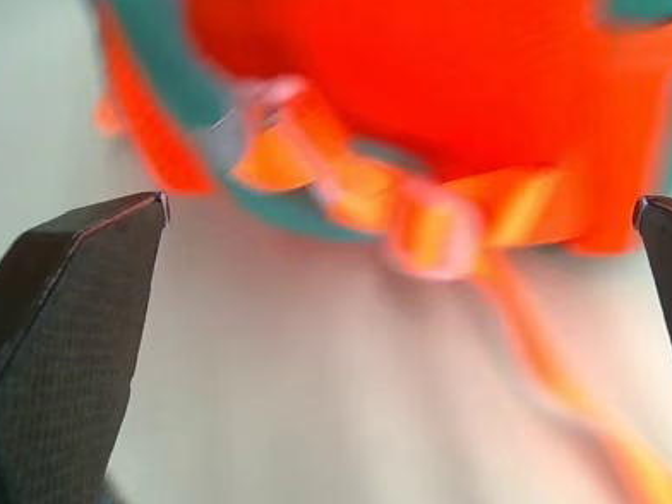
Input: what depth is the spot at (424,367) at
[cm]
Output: Maybe 20.8 centimeters.
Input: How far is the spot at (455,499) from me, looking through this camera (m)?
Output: 0.190 meters or so.
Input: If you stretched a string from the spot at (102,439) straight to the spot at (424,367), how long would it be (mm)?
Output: It's about 138 millimeters.
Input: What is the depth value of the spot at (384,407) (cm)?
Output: Roughly 20.6 centimeters from the viewpoint.
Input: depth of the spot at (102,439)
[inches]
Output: 3.2 inches, roughly.
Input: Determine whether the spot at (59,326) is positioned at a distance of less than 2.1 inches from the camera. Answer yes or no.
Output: No
